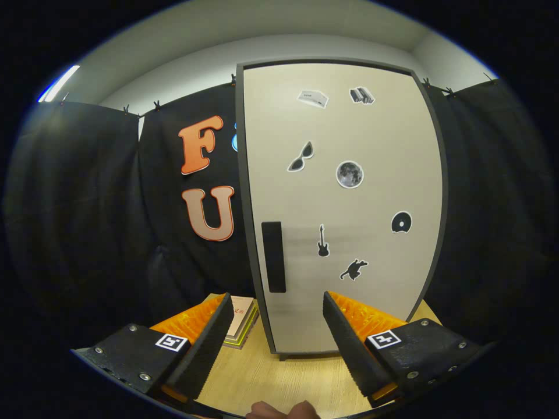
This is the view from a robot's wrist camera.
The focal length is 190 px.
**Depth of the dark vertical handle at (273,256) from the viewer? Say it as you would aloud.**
thirty centimetres

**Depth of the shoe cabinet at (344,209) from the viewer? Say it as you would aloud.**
twenty-seven centimetres

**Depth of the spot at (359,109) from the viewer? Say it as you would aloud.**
twenty-three centimetres

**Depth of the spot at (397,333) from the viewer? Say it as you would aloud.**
six centimetres

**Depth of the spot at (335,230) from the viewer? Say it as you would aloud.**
twenty-eight centimetres

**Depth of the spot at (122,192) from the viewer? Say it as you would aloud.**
sixty-eight centimetres

